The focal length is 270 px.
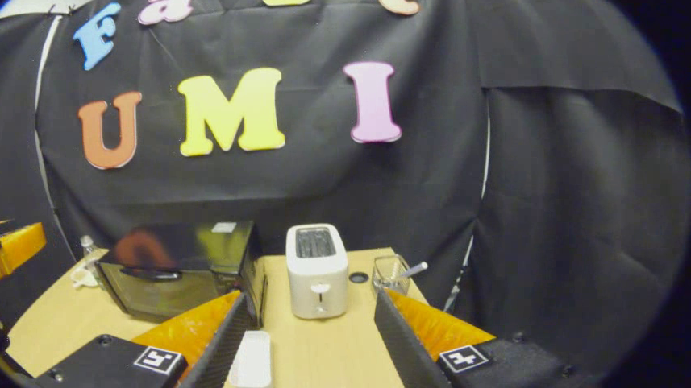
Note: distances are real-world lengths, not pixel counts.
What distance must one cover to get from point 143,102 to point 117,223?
0.499 metres

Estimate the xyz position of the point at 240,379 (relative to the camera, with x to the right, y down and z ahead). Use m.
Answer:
(-0.158, 0.362, 0.303)

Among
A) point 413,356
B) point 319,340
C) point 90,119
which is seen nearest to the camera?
point 413,356

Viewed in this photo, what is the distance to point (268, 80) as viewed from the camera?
2.302ft

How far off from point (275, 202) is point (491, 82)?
87.2 centimetres

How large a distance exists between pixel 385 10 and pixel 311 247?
0.930 m

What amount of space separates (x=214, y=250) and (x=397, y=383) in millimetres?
438

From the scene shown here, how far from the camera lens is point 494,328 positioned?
698 mm

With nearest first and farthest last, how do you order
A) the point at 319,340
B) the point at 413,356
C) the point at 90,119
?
the point at 413,356, the point at 319,340, the point at 90,119

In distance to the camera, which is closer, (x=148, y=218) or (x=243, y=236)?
(x=243, y=236)

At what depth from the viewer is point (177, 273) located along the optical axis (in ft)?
1.152

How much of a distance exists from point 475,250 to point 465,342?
37.19 inches

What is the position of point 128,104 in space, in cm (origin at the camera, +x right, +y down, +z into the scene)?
(-69.3, -34.9, 57.5)

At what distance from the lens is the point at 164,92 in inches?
24.90

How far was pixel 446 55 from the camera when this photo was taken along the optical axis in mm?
746

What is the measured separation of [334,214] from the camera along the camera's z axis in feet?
2.638

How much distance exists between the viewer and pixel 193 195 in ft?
2.341

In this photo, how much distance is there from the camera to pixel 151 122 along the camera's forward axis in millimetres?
623

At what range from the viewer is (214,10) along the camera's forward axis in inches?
23.52

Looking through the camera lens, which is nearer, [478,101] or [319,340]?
[319,340]

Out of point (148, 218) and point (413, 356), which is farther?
point (148, 218)

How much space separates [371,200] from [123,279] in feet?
2.344

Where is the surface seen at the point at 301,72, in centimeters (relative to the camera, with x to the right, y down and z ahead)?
(-12.0, -43.1, 71.4)
